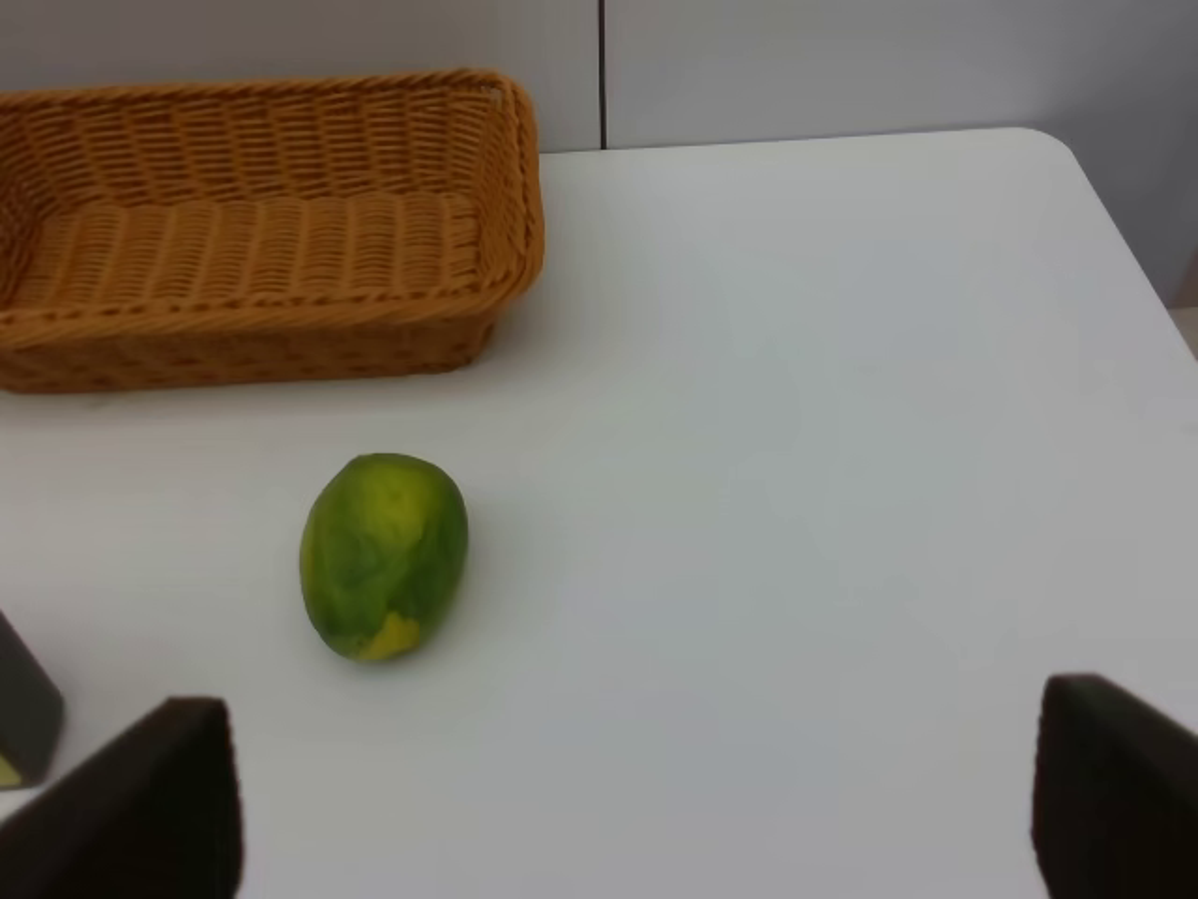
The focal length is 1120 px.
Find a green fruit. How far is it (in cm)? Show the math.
Position in the image: (384, 534)
Edges: (383, 456), (383, 658)
Size in the image = 658 - 456 = 202 px
Physical size ≈ 7.6 cm
Depth = focal length · physical size / size in the image = 1120 · 7.6 / 202 = 42.1 cm
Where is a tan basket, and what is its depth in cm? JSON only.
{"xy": [255, 229], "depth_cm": 62.2}
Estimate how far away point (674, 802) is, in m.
0.395
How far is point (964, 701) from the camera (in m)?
0.420
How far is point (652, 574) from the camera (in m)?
0.464
